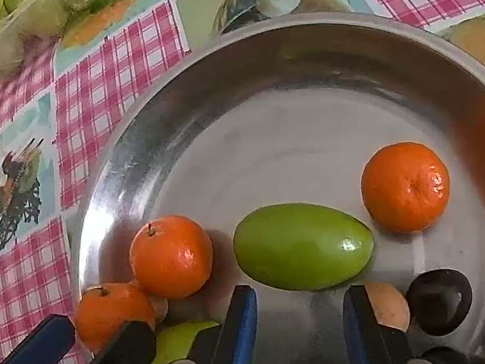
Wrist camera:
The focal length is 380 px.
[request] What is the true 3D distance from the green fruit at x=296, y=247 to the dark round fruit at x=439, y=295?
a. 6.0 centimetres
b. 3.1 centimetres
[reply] a
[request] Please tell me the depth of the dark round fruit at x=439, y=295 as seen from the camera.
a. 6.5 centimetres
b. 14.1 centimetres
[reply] b
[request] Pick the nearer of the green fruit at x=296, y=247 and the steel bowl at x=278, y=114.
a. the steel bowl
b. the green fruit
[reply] b
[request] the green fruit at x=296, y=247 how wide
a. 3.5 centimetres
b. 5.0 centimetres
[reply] a
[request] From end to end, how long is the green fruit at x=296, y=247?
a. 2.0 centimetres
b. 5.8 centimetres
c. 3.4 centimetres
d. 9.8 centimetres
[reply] b
